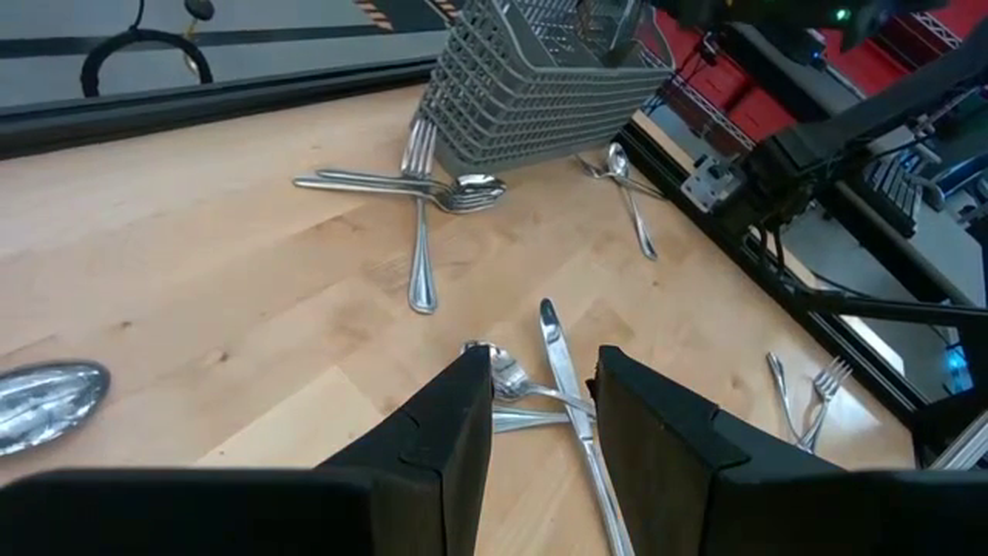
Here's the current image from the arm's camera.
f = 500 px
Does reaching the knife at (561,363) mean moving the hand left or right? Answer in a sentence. The side of the gripper that the knife at (561,363) is on is the right.
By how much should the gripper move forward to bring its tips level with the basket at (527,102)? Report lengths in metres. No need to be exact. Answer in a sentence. The approach-axis offset between the TCP and the basket at (527,102) is 0.36 metres.
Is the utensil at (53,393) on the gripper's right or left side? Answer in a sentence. For alignment with the utensil at (53,393), the direction of travel is left.
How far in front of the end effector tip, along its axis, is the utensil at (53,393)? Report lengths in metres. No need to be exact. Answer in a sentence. The forward offset of the utensil at (53,393) from the gripper's fingertips along the gripper's pointing direction is 0.10 metres.
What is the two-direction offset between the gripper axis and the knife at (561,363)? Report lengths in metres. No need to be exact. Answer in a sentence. Aligning the claw with the knife at (561,363) in gripper coordinates takes 0.04 metres to the right and 0.14 metres down.
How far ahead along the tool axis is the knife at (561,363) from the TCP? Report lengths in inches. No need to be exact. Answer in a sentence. Along the gripper's pointing direction, the knife at (561,363) lies ahead of the fingertips by 10 inches.
